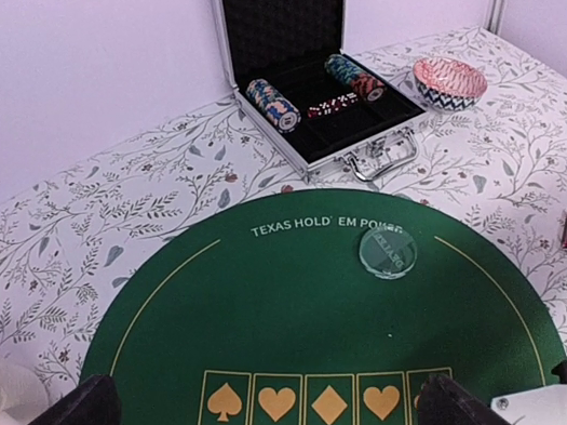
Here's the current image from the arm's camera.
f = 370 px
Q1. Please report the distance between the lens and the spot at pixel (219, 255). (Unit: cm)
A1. About 38.5 cm.

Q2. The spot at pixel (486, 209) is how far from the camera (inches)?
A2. Roughly 15.7 in.

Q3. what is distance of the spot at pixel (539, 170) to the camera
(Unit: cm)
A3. Depth: 43.4 cm.

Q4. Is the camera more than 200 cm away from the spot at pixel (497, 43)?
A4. no

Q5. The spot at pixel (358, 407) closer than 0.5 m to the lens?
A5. yes

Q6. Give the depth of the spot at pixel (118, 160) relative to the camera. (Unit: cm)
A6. Estimated at 50.0 cm.

